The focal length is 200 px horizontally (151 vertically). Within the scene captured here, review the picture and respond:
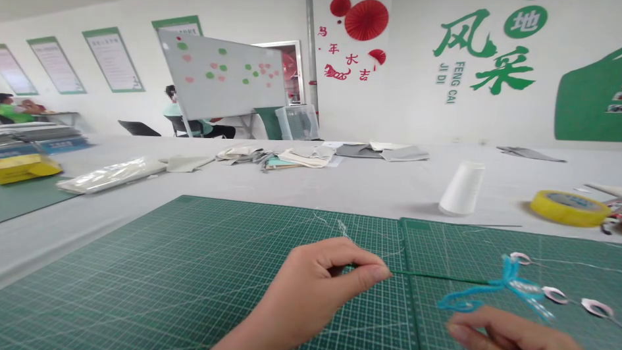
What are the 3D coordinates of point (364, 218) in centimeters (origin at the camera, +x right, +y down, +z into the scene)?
(12.4, 13.0, 47.9)

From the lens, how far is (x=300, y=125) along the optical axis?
2.69m

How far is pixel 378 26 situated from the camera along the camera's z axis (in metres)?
1.91

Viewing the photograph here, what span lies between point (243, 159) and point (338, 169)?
1.480 ft

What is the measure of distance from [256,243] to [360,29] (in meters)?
2.82

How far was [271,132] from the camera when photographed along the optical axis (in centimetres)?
268.7

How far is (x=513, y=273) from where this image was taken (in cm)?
14.0

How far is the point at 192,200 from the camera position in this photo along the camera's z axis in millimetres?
646

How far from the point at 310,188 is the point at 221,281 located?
0.35 metres

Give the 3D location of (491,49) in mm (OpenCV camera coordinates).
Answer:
(2120, -1936, 2026)

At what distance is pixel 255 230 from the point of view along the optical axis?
1.567ft

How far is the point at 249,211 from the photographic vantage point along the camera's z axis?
21.71 inches

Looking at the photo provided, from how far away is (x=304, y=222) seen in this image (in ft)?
1.59

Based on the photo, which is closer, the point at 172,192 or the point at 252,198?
the point at 252,198

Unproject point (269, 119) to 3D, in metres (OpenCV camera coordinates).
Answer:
(-0.538, -0.963, 2.605)

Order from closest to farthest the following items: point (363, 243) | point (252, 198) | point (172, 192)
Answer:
point (363, 243)
point (252, 198)
point (172, 192)

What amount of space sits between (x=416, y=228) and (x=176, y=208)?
618mm

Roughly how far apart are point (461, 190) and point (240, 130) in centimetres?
456.2

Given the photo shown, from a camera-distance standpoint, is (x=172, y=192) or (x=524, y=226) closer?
(x=524, y=226)

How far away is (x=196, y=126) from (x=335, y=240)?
3822 millimetres

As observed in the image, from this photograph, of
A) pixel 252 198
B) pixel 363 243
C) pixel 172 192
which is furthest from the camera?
pixel 172 192

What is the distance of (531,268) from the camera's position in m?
0.33

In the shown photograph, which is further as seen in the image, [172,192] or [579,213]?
[172,192]
